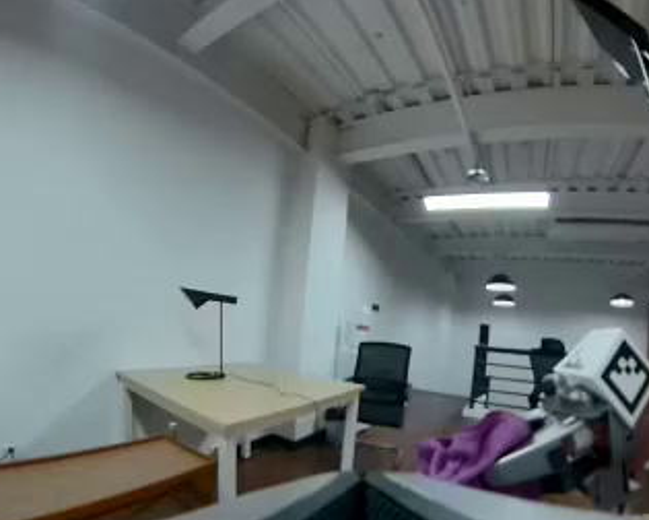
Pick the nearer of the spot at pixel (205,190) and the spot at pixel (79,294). the spot at pixel (79,294)
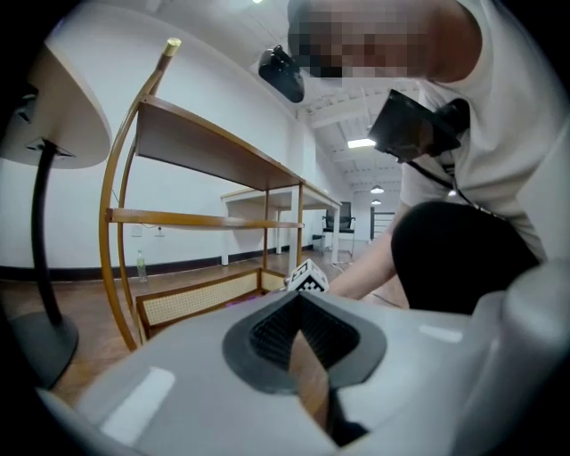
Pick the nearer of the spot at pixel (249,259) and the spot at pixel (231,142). the spot at pixel (231,142)
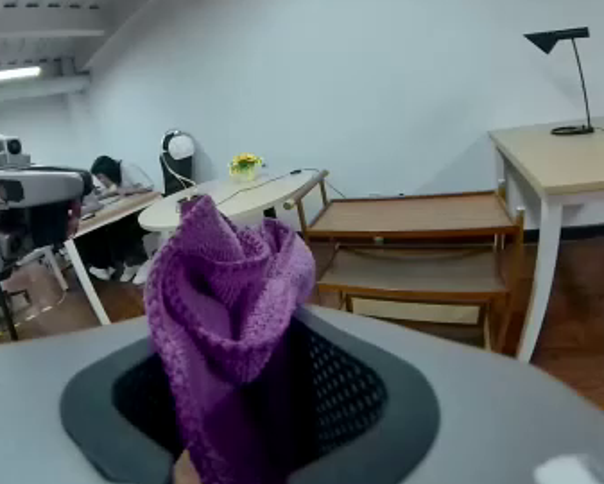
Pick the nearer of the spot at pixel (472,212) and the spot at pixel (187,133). the spot at pixel (472,212)
